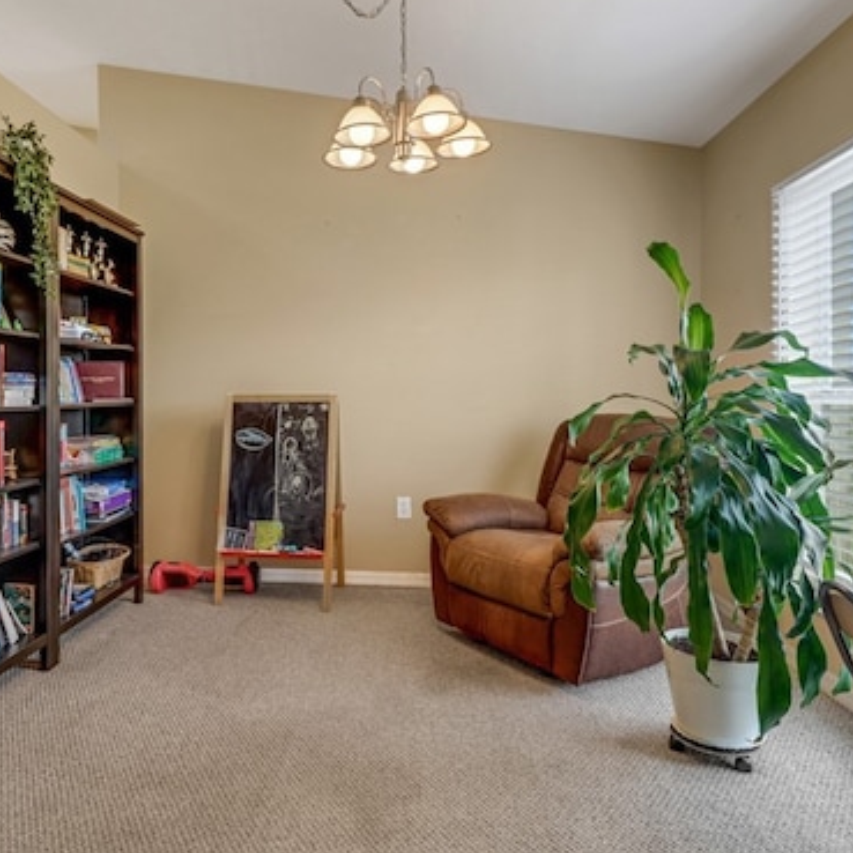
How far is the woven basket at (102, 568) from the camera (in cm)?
315.8
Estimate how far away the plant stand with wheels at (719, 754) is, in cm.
192.4
